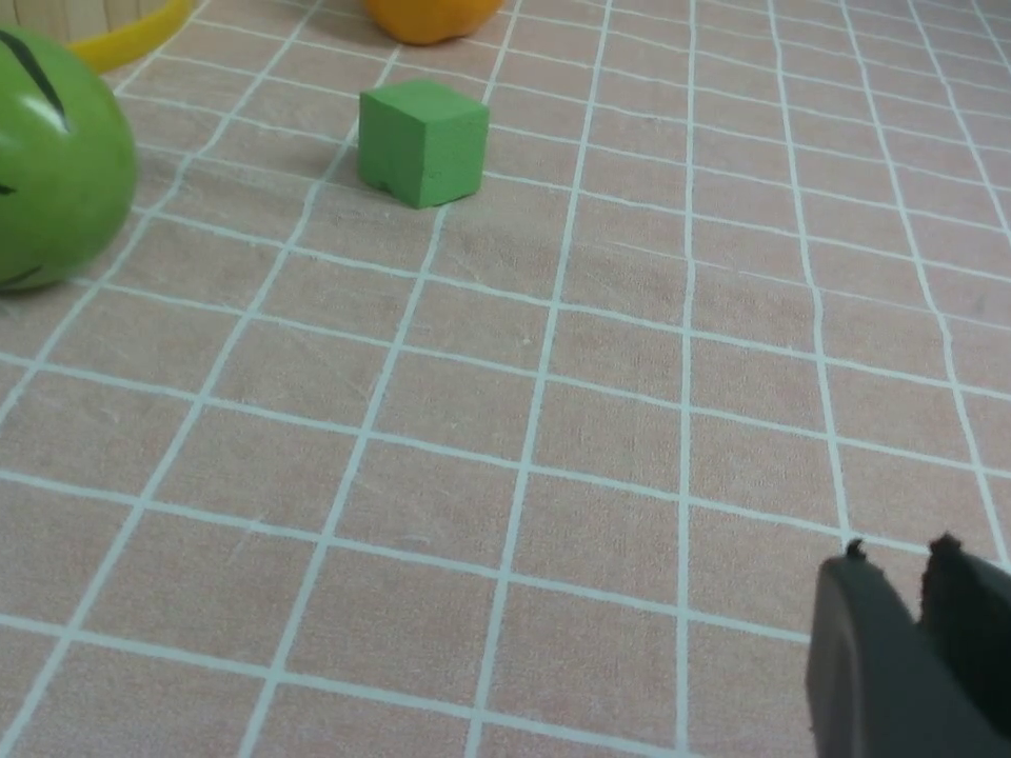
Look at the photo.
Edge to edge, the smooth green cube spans forty-eight millimetres.
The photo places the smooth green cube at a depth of three hundred forty millimetres.
